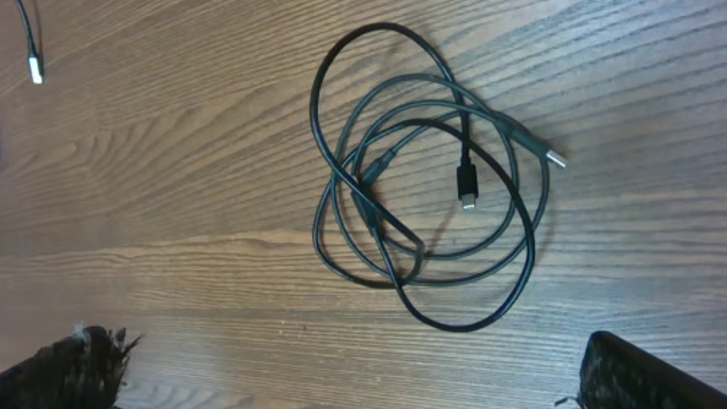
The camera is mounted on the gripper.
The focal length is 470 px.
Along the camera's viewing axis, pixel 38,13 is 19.2 inches out.
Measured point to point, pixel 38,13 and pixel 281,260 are 15.3 inches apart.
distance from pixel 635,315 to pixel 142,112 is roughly 17.4 inches
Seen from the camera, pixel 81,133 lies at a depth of 19.6 inches.
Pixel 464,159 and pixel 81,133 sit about 16.5 inches from each other.
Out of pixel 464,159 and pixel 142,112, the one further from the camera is pixel 142,112.
